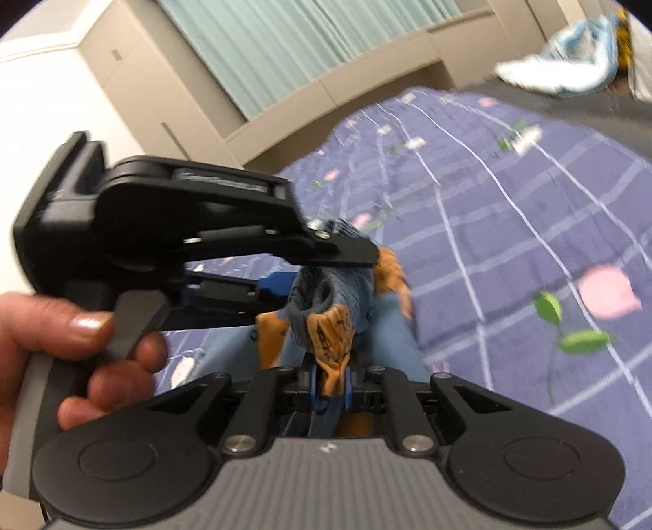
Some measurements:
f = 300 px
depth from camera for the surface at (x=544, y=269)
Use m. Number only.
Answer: 0.162
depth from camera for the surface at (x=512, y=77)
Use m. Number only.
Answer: 0.663
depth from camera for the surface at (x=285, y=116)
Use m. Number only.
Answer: 1.557
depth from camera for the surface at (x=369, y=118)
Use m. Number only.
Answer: 0.959
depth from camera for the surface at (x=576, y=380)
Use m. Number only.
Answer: 0.103
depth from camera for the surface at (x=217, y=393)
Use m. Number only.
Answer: 0.075
